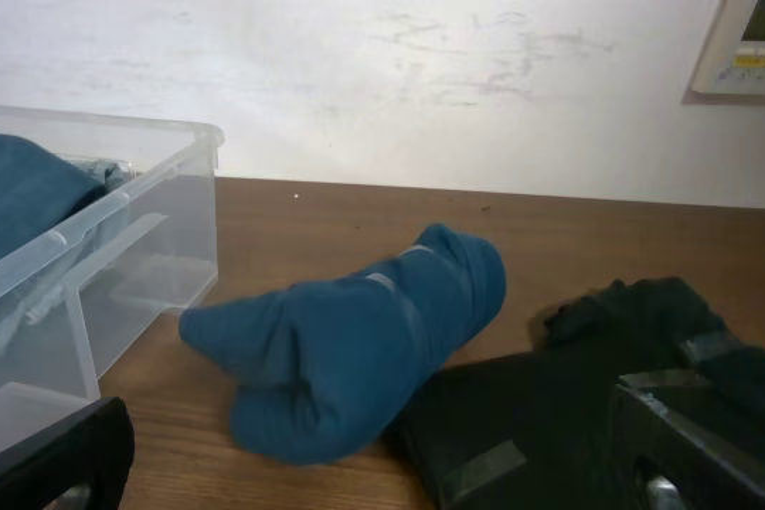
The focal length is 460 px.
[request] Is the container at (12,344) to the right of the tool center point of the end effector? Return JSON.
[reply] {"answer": false}
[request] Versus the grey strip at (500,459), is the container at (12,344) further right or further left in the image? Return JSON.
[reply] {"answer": "left"}
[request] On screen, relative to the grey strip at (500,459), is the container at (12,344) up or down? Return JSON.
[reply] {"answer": "up"}
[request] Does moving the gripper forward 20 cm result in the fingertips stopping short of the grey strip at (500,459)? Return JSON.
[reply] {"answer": false}
